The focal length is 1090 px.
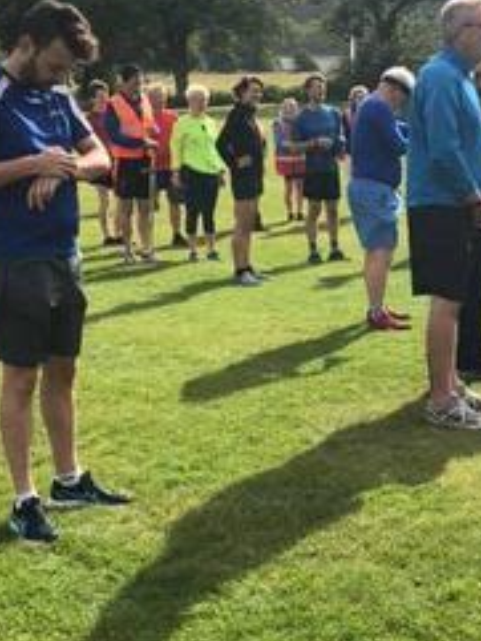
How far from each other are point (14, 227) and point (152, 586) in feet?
5.23

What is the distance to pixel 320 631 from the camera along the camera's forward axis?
12.9 ft

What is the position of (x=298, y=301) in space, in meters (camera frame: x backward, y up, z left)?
(-10.34, 0.17, -0.56)

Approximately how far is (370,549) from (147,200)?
29.8 feet

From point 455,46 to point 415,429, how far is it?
2.14 metres

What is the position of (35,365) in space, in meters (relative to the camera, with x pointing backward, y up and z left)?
(-4.76, -0.20, 0.87)

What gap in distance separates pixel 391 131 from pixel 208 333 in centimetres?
220

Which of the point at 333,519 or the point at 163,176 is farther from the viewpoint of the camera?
the point at 163,176

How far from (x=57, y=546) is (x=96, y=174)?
5.35ft

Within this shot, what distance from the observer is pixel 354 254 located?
13.8m

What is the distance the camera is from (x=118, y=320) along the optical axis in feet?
31.8

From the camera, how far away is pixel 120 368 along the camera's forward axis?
794 centimetres

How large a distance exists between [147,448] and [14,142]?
2124mm

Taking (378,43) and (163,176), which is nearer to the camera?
(163,176)

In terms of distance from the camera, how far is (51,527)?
487cm

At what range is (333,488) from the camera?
5.36 meters

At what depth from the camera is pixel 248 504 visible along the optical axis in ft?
17.1

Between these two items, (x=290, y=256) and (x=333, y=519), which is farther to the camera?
(x=290, y=256)

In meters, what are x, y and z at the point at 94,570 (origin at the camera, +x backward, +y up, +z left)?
(-4.53, -1.04, 0.60)

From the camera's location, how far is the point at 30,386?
4.80 m

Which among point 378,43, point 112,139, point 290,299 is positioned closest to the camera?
point 290,299

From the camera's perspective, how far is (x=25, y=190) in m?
4.63

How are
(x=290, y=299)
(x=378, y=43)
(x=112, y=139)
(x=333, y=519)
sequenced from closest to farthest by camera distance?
1. (x=333, y=519)
2. (x=290, y=299)
3. (x=112, y=139)
4. (x=378, y=43)
